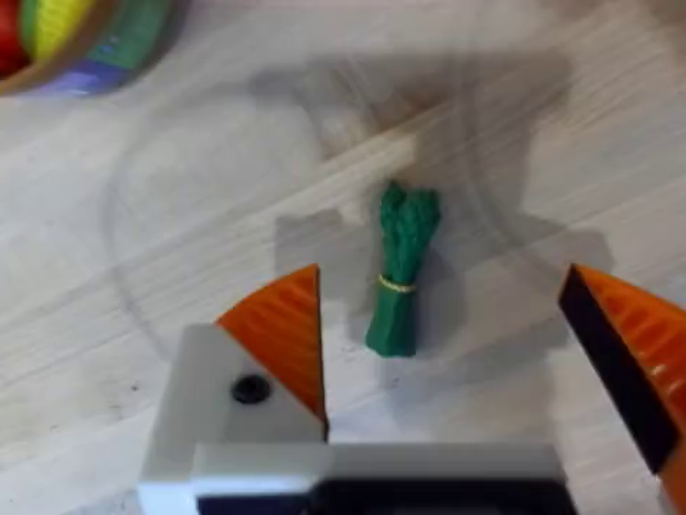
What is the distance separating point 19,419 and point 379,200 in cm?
28.4

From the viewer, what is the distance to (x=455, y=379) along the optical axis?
315mm

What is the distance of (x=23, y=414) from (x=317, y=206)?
0.812ft

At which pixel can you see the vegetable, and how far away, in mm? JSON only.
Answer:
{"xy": [403, 269], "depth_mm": 278}

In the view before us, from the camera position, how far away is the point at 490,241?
29.6 centimetres

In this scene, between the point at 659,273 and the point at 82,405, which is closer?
the point at 659,273

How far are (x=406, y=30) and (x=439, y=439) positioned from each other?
0.239m

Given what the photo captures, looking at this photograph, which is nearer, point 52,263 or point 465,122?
point 465,122

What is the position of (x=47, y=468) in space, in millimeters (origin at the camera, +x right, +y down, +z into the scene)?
(-205, 146, 351)

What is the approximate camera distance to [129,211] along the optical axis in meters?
0.308

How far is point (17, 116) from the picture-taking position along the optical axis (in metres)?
0.303

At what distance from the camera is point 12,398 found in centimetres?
34.1

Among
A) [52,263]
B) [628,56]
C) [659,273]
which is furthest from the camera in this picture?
[52,263]

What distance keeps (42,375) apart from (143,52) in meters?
0.220

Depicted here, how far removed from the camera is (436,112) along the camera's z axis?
11.20 inches

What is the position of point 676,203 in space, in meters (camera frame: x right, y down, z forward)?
(0.177, -0.028, 0.285)

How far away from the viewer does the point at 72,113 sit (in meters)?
0.300

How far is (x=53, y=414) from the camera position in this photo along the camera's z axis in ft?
1.119

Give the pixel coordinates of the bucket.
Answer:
(25, 52)
